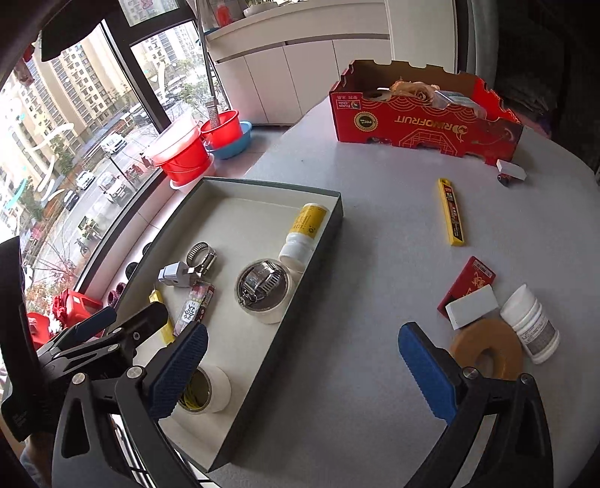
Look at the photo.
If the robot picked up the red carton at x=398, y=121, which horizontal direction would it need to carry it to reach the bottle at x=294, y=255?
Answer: Left
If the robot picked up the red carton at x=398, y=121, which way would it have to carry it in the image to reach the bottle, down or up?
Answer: Down
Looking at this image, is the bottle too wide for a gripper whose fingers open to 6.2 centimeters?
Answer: No
